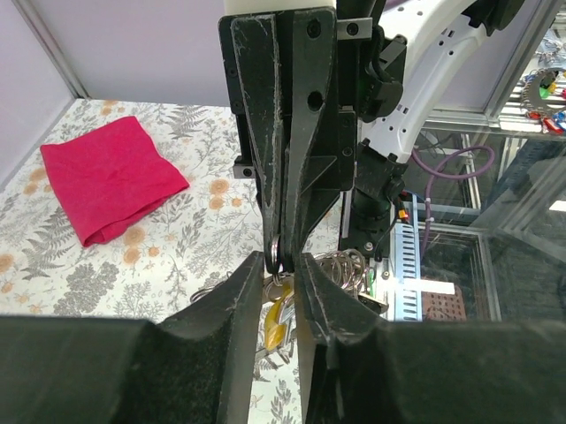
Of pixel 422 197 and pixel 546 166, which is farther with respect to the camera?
pixel 546 166

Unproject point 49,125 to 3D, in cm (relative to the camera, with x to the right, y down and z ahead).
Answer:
(-57.7, -22.3, 83.4)

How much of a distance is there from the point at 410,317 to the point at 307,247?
19.5 cm

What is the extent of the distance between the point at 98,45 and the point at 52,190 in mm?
365

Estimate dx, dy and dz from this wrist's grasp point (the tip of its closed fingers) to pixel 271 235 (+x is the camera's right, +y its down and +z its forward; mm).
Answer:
(-2, -10, 2)

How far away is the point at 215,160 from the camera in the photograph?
722 mm

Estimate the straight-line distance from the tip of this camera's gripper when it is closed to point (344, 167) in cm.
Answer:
8.3

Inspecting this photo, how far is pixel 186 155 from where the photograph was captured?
0.736 m

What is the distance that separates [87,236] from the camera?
0.603 meters

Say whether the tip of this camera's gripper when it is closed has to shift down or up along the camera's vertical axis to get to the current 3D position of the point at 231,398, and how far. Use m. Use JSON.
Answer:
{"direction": "down", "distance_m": 0.017}

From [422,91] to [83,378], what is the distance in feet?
1.651

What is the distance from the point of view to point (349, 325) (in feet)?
0.240

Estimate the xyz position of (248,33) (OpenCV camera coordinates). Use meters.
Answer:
(-0.018, -0.088, 0.163)

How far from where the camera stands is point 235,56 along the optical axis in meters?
0.175

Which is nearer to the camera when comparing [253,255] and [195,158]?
[253,255]

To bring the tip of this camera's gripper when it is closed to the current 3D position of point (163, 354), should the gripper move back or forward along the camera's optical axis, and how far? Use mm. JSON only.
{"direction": "back", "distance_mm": 114}

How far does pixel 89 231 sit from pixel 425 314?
1.900 ft

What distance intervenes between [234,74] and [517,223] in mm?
677

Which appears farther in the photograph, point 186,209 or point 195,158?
point 195,158

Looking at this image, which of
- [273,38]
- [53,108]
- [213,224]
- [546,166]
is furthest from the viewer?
[53,108]

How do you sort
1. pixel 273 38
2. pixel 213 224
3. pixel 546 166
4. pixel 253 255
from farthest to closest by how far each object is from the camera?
pixel 546 166 → pixel 213 224 → pixel 273 38 → pixel 253 255

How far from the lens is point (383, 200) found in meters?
0.530

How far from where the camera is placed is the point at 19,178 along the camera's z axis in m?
0.729

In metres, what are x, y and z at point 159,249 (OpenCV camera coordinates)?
(-0.222, 0.058, 0.606)

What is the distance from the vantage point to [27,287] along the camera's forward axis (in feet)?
1.896

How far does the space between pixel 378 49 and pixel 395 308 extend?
0.375 m

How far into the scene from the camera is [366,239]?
582 millimetres
